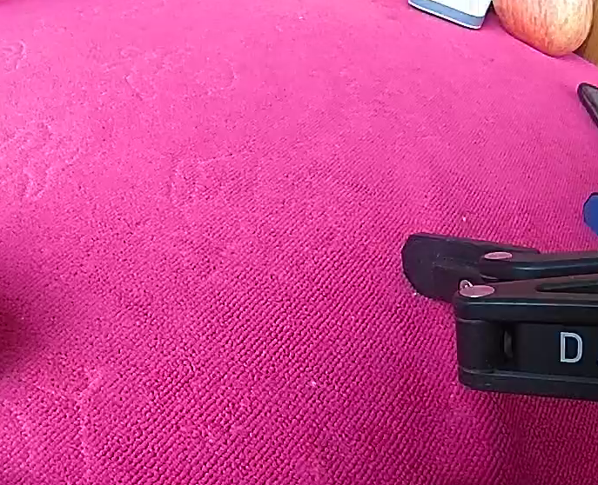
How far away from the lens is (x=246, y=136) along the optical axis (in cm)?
20.1

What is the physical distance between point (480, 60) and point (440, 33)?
3.9cm

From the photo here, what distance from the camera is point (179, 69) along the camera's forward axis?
24.0cm

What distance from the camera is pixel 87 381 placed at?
0.369ft

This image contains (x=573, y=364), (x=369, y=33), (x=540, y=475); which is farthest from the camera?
(x=369, y=33)

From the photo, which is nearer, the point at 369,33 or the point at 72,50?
the point at 72,50

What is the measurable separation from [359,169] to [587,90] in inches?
9.07

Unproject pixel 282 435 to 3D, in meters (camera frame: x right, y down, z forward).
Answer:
(-0.003, 0.042, 0.111)

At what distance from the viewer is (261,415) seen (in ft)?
0.376

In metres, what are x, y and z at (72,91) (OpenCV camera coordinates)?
(-0.094, -0.070, 0.214)

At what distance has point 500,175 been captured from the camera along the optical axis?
0.218m

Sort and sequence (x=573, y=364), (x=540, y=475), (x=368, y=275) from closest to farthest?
(x=573, y=364)
(x=540, y=475)
(x=368, y=275)

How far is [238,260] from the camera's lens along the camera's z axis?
150 mm

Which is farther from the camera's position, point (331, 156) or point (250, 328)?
point (331, 156)

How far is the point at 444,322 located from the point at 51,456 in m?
0.108

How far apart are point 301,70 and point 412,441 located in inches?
7.55

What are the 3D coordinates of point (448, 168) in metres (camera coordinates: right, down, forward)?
(0.061, -0.032, 0.212)

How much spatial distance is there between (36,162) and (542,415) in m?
0.180

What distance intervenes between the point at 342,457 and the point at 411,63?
0.795 ft

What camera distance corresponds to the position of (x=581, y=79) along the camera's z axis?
1.166ft

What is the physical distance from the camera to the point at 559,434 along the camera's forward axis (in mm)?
126

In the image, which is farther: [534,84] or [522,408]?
[534,84]

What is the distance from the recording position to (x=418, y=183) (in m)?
0.198
